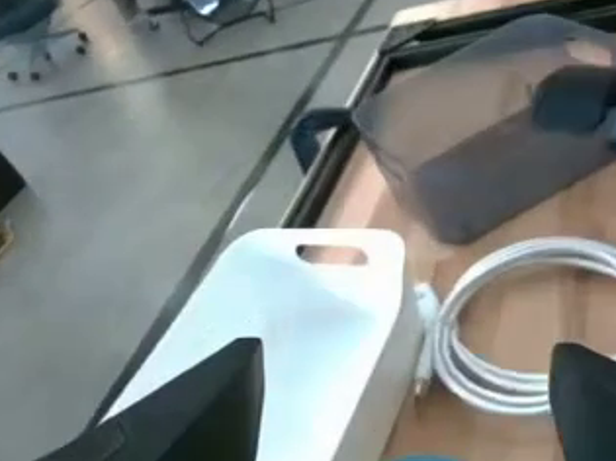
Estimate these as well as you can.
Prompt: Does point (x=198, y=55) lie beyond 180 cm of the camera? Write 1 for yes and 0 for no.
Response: 1

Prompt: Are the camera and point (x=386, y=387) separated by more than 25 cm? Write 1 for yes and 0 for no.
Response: 1

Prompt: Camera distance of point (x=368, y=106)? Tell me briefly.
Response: The camera is 59.2 cm from point (x=368, y=106).

